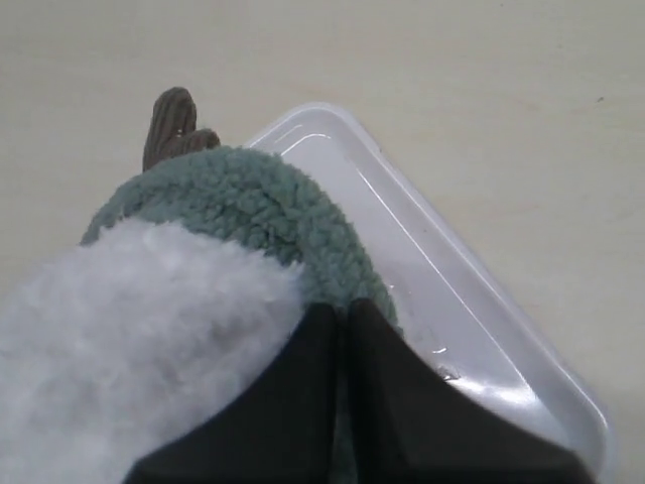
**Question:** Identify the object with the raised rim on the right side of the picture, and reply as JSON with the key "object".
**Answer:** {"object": "white plastic tray"}

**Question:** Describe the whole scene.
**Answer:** A white tray with rounded corners lies on a pale, light-wood-like surface. A fuzzy plush item in white and grey-green, with a brown ribbed part sticking out at the top, covers much of the tray. Two dark, blurry gripper fingers reach in from the bottom edge.

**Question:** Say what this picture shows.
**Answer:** A fluffy white and grey-green plush item with a brown ribbed piece sits on a white tray, with dark gripper fingers in front of it.

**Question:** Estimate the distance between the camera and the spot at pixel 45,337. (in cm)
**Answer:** 11.8 centimetres

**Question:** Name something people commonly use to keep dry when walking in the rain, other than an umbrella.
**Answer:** A raincoat

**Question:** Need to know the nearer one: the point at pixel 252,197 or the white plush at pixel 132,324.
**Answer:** the white plush

